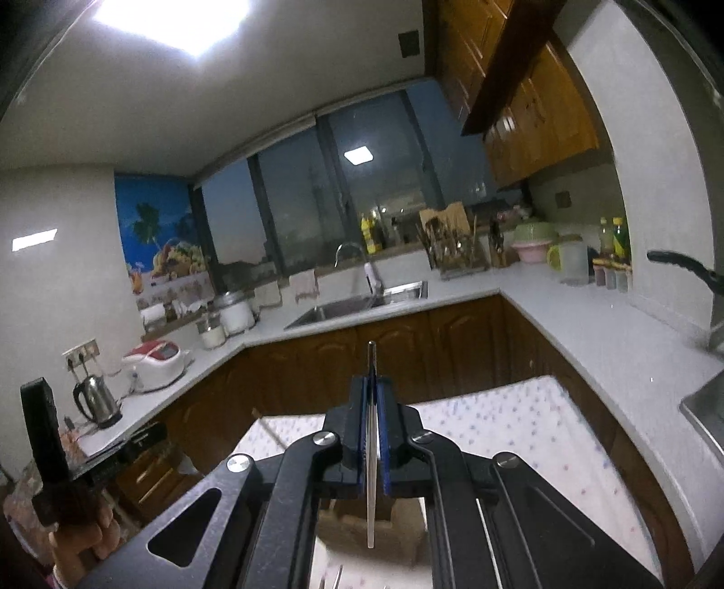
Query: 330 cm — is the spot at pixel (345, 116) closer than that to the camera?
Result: Yes.
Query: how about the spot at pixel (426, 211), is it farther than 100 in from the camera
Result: No.
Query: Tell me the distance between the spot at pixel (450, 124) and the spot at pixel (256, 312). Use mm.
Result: 2046 mm.
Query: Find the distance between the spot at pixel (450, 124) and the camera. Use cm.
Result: 161.5 cm.
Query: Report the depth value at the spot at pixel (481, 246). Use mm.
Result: 1539 mm.
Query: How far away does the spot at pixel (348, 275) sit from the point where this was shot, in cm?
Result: 187.7 cm.
